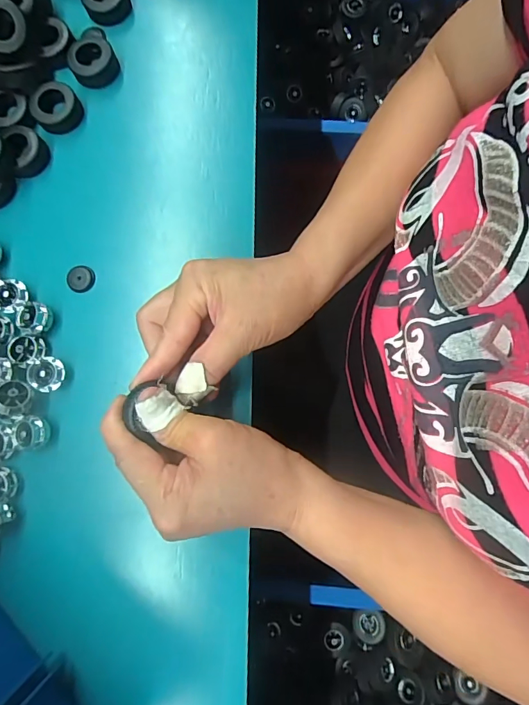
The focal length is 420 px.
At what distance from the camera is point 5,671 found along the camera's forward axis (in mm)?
263

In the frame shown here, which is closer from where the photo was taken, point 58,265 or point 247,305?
point 247,305

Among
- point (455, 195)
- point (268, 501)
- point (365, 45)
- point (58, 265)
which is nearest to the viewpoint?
point (455, 195)

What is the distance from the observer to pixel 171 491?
0.757ft

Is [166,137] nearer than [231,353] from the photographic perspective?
No

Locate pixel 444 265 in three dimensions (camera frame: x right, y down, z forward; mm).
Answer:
(95, -46, 220)

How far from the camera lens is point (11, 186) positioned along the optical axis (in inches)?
13.89

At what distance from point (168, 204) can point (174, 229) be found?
0.072 feet

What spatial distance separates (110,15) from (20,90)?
4.15 inches

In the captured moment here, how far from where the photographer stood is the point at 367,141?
0.303 m

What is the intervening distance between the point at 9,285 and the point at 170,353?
159 mm

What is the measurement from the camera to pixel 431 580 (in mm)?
230

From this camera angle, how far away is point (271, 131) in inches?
21.16

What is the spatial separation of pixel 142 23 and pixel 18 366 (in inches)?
12.63

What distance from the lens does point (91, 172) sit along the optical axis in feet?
1.158

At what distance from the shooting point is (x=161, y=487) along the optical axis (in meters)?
0.232

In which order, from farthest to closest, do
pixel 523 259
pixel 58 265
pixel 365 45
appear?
pixel 365 45, pixel 58 265, pixel 523 259

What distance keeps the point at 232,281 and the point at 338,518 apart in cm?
15.1

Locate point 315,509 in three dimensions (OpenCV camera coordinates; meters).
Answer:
(0.029, 0.089, 0.244)

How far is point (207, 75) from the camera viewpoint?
13.96 inches

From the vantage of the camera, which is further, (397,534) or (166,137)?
(166,137)

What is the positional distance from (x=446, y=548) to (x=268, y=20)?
27.23 inches

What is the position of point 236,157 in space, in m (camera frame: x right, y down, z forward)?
(-0.022, -0.155, 0.334)
